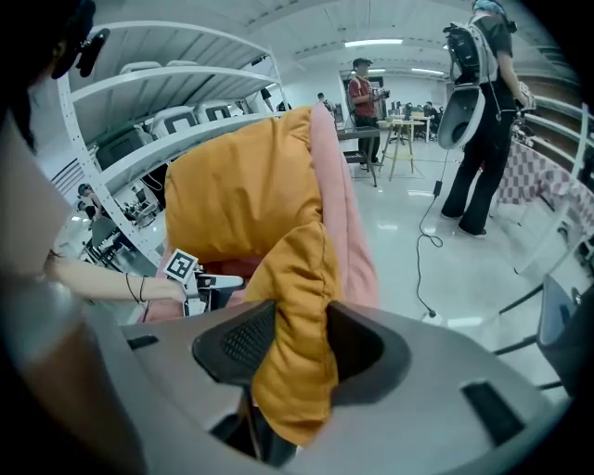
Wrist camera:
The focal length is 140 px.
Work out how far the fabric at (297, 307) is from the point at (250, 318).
About 38 mm, straight-line.
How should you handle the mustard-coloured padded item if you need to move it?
Grip a thick fold of it firmly and lift slowly, since it is soft and can sag or slip.
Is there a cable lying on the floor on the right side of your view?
Yes, there is.
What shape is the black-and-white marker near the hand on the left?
It is square.
